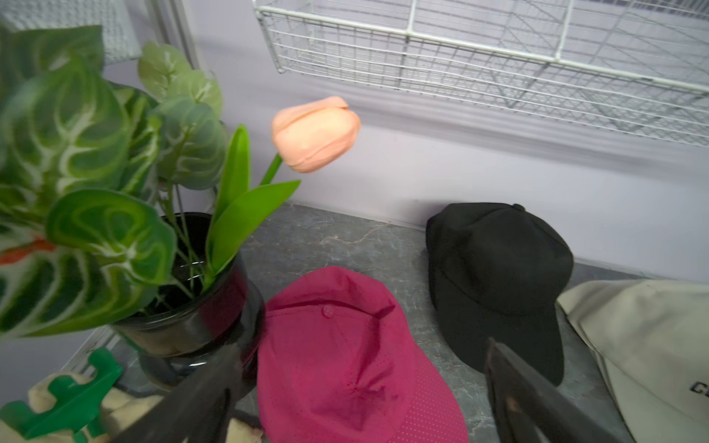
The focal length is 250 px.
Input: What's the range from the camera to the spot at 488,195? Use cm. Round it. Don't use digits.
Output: Forty-six centimetres.
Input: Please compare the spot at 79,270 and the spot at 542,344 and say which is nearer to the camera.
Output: The spot at 79,270.
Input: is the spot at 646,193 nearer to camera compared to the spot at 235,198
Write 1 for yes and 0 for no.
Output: 0
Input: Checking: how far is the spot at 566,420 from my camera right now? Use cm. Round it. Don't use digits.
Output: Six centimetres.
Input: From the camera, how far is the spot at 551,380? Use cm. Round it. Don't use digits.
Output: Thirty centimetres.
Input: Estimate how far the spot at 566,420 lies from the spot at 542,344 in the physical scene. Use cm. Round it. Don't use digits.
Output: Thirty-four centimetres.
